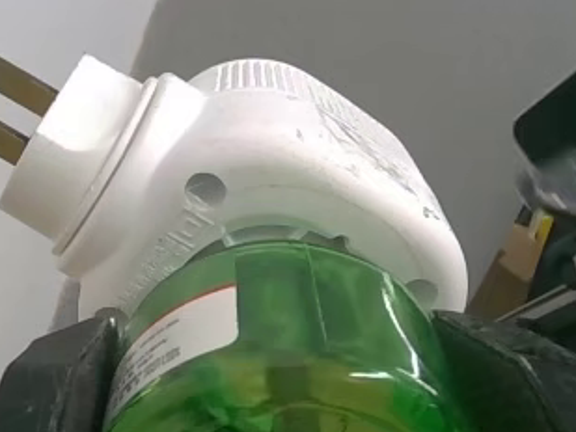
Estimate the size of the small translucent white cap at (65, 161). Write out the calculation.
True span ≈ 2.7 cm
Endpoints: (30, 225), (117, 71)
Span in the image = √((117 − 30)² + (225 − 71)²) = 177 px
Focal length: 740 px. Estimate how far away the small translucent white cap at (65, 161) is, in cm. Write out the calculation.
Depth = focal length × true span ÷ span in the image = 740 × 2.7 ÷ 177 = 11.3 cm
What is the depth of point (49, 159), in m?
0.10
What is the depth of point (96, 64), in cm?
11.3
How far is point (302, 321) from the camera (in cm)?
7.8
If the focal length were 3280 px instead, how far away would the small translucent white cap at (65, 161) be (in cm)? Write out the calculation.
Depth = focal length × true span ÷ span in the image = 3280 × 2.7 ÷ 177 = 50.0 cm
